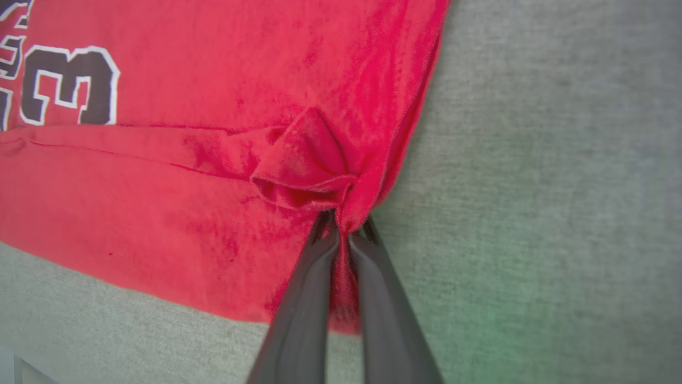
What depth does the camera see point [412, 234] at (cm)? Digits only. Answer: 8.7
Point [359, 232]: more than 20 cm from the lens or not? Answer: no
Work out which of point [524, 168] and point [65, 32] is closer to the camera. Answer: point [524, 168]
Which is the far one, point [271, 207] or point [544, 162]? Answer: point [271, 207]
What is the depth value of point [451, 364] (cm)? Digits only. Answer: 8.9
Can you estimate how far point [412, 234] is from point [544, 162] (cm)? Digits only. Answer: 4.5
